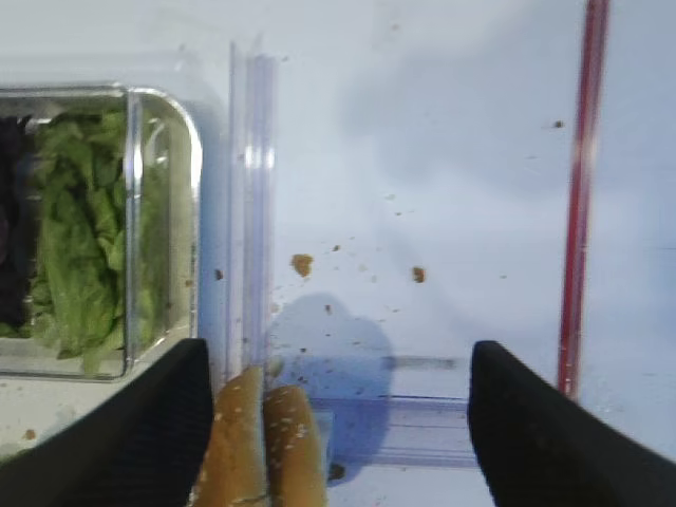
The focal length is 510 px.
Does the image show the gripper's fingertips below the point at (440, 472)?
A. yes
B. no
B
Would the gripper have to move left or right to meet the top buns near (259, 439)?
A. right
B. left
B
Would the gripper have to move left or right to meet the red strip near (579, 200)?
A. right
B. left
A
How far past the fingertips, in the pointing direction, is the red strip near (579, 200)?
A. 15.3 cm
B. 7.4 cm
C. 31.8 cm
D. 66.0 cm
A
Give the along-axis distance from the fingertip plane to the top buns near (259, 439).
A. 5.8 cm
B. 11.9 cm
A
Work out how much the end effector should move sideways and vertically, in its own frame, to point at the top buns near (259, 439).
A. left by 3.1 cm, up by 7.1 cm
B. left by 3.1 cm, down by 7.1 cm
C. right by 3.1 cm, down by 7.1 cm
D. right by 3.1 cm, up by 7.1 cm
B
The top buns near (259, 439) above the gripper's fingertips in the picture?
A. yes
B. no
B
